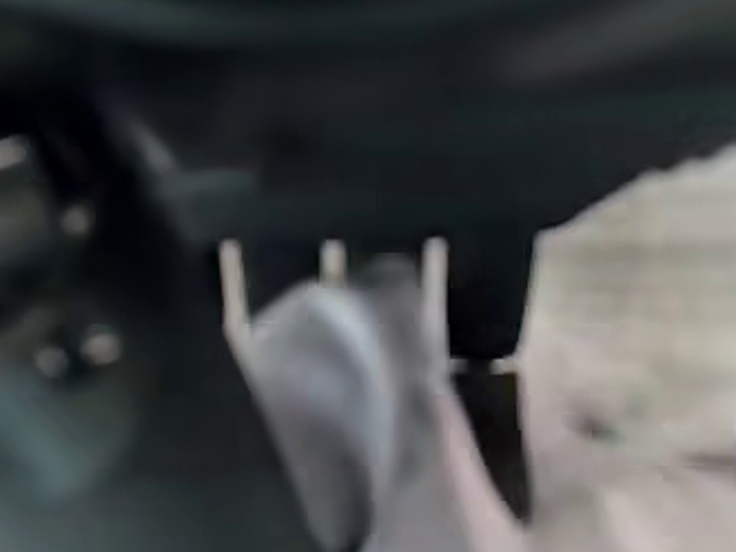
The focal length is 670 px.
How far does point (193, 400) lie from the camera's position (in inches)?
2.32

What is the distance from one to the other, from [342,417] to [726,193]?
0.743 m

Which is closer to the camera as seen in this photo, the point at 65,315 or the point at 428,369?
the point at 65,315

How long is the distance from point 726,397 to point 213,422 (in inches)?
28.22

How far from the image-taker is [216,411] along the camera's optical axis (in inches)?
2.38

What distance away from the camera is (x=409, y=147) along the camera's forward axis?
0.065 metres

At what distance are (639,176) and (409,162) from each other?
2.4 centimetres

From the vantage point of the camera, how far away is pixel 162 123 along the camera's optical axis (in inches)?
2.35

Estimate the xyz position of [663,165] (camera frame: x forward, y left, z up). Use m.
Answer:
(0.069, -0.030, 0.011)

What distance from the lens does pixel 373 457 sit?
9.8 cm

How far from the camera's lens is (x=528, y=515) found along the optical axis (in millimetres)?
103

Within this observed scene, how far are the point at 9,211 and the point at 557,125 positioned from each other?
0.153ft

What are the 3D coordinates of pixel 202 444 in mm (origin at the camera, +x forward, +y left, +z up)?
(59, 15, -15)

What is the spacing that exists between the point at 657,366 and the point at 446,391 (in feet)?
2.190

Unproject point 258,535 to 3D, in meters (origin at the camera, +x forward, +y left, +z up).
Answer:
(0.061, 0.011, -0.025)

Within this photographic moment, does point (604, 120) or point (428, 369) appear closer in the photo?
point (604, 120)

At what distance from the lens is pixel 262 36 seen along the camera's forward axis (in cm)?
5.3

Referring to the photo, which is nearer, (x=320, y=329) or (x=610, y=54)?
(x=610, y=54)

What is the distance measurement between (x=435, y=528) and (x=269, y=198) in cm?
5.4

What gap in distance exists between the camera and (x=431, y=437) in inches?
3.91

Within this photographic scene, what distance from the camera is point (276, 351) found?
106 millimetres
